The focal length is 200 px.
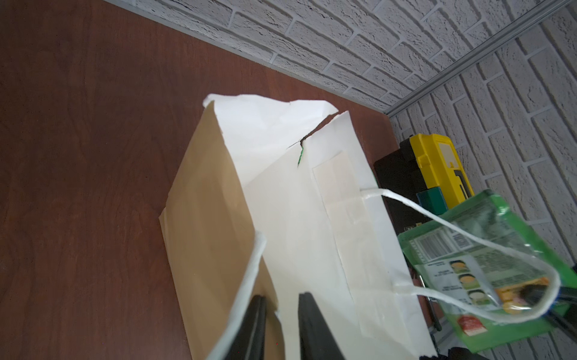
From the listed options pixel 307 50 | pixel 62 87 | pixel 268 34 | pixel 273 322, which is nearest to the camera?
pixel 273 322

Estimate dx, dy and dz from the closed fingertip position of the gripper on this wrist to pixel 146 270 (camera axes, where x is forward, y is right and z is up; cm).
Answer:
(18.4, -19.1, -6.1)

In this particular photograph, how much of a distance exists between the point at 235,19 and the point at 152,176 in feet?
1.30

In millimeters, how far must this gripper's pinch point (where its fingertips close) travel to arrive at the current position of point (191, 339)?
246

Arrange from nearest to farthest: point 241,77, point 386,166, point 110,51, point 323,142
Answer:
point 323,142 < point 110,51 < point 241,77 < point 386,166

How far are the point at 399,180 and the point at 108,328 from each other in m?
0.68

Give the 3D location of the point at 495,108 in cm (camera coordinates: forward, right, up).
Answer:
(61.9, 64.8, 21.8)

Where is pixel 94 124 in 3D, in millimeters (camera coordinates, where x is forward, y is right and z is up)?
(298, -281, 82)

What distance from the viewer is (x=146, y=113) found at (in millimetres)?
341

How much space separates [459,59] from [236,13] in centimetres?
73.0

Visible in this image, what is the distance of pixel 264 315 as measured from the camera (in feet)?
0.27

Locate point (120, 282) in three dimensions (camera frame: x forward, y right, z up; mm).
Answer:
(261, -213, -120)

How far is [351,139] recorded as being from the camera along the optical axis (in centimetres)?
19.9

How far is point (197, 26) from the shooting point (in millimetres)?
471

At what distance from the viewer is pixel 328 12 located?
481 mm

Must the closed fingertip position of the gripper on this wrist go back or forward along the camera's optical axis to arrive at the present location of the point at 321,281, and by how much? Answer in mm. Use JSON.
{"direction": "forward", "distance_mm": 137}

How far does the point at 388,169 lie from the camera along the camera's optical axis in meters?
0.63

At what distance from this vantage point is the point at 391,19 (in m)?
0.52

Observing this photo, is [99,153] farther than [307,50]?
No

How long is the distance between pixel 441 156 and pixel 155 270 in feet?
2.18

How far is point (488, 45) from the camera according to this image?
24.46 inches

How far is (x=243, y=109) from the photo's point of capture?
135 mm

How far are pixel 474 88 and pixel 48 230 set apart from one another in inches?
41.68

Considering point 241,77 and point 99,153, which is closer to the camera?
point 99,153

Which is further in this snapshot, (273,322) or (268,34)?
(268,34)

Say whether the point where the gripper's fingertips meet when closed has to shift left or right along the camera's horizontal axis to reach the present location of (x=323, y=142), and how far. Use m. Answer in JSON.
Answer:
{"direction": "right", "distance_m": 0.040}

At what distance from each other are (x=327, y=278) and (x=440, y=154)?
49.6cm
